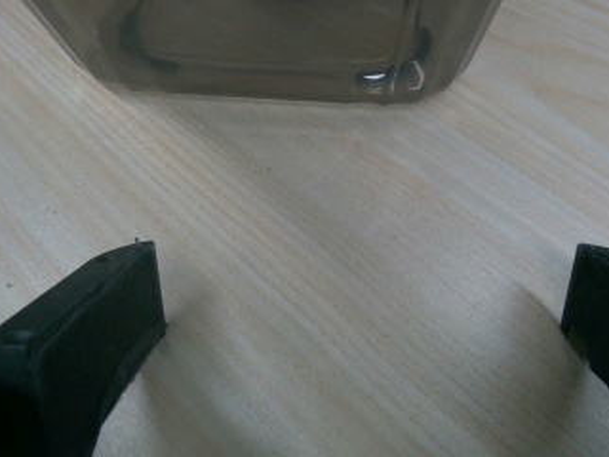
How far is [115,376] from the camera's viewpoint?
72mm

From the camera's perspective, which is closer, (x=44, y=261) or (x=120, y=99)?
(x=44, y=261)

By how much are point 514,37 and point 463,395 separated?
0.120 meters

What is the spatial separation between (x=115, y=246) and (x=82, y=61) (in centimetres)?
7.1

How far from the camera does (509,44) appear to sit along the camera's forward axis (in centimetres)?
13.7

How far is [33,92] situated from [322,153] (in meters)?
0.097

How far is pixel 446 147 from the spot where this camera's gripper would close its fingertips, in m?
0.041

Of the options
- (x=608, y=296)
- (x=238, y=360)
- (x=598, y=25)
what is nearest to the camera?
(x=608, y=296)

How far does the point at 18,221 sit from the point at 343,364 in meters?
0.095

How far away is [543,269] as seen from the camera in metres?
0.102

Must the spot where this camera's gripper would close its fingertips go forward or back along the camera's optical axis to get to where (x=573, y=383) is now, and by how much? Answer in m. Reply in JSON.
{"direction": "back", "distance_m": 0.022}

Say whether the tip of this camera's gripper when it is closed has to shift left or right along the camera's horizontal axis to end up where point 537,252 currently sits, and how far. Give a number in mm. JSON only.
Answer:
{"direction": "right", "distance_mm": 46}

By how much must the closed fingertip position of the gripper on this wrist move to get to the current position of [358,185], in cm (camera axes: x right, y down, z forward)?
(0.1, -1.8, 0.4)

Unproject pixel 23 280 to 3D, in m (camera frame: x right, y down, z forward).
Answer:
(-0.071, 0.013, 0.108)

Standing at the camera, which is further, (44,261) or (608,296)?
(44,261)

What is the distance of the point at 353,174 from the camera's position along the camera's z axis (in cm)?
11.7

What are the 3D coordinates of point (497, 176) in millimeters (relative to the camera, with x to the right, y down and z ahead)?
(55, -15, 114)

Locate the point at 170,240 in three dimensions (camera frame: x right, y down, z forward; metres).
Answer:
(-0.035, 0.003, 0.111)

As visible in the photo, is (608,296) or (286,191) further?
(286,191)

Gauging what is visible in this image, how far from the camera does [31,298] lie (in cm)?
10.5

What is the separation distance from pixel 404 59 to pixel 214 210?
3.10 inches

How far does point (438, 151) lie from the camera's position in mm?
119

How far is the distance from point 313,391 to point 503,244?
0.199ft

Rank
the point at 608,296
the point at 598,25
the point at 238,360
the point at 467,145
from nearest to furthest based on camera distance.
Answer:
1. the point at 608,296
2. the point at 238,360
3. the point at 467,145
4. the point at 598,25

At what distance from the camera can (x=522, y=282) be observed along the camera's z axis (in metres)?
0.100

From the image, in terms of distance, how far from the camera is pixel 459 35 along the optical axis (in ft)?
0.448

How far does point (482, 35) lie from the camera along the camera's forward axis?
0.457 feet
